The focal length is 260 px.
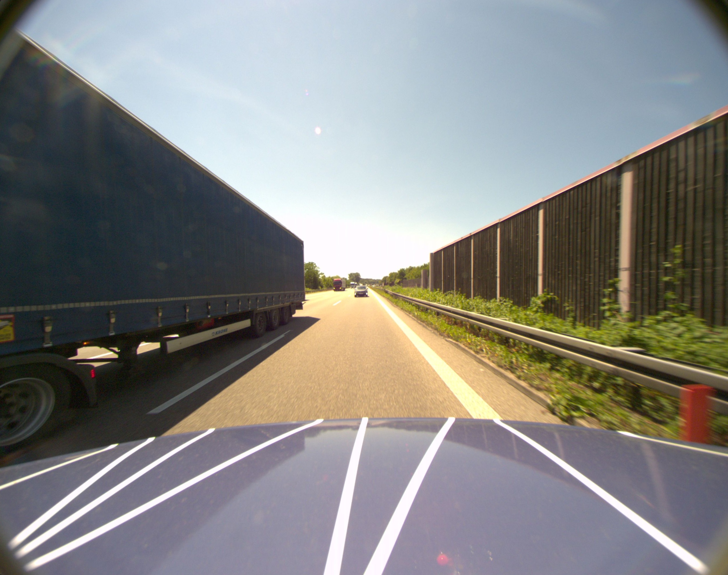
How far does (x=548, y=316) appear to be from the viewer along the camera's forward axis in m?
5.86

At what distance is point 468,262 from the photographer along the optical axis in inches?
409

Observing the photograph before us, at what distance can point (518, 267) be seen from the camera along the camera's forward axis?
7029mm

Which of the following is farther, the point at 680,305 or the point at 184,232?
the point at 184,232

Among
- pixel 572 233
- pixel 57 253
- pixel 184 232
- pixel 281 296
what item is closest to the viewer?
pixel 57 253

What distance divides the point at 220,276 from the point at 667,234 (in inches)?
307

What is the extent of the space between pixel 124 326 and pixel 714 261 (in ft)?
24.6

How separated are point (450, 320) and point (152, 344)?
869cm

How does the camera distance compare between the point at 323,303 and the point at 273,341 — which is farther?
the point at 323,303

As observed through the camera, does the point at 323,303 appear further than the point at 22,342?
Yes

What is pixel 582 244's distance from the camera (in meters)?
4.83

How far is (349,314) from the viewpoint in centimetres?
1447

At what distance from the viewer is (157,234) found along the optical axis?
4064mm

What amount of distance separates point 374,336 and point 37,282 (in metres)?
7.02

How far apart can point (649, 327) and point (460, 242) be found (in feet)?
26.1

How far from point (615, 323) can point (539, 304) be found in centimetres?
183

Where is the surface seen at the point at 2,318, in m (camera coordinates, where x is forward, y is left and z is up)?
(2.30, 3.27, -0.26)

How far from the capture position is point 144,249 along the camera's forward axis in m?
3.82

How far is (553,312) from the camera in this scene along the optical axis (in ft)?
18.7

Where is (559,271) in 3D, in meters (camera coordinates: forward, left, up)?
(5.51, -4.18, 0.41)

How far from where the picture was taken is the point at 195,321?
4937 mm

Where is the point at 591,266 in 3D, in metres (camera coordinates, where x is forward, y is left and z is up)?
(4.73, -4.17, 0.43)

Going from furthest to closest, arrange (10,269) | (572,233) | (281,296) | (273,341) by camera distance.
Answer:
(281,296) > (273,341) > (572,233) > (10,269)
